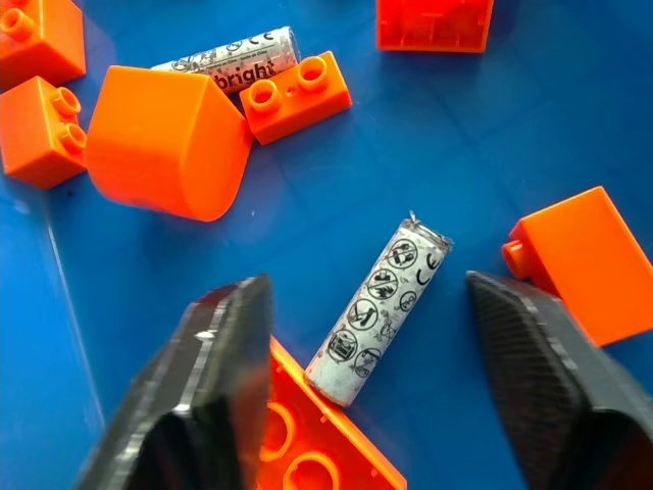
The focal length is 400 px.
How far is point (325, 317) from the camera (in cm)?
11.1
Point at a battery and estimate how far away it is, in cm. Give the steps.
Position in the image: (378, 312)
Edge pixels: (323, 394), (431, 229)
Size in pixels = √((431 − 323)² + (394 − 229)²) = 197 px
Actual size ≈ 4.7 cm
Depth = focal length × actual size ÷ size in pixels = 400 × 4.7 ÷ 197 = 9.5 cm
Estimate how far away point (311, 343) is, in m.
0.11
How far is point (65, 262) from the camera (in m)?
0.13
